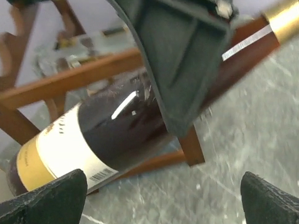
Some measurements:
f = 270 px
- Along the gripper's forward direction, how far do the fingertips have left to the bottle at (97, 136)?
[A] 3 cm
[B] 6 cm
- [B]
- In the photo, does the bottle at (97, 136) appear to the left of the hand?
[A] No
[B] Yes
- [B]
